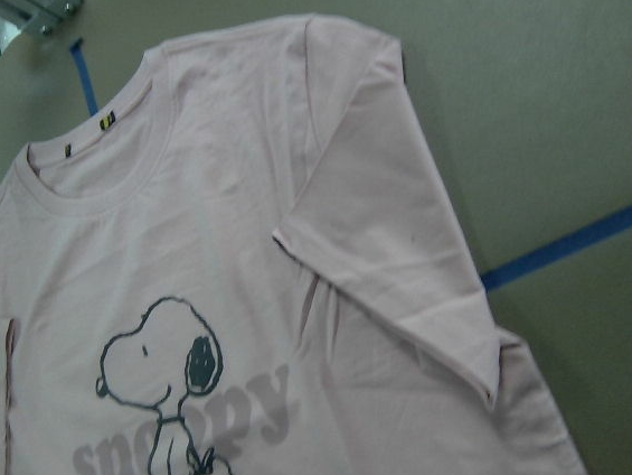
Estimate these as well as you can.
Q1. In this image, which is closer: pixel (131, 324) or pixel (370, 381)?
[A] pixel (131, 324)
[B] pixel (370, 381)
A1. [B]

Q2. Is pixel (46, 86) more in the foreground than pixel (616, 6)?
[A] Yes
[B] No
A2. [B]

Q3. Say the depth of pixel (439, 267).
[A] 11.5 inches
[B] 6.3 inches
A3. [A]

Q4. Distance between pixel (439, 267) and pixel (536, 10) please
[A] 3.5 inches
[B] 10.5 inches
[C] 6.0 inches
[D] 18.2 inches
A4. [C]

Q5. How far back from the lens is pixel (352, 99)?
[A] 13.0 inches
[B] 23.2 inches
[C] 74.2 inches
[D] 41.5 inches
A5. [A]

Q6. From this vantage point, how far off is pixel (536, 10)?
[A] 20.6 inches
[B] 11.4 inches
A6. [B]

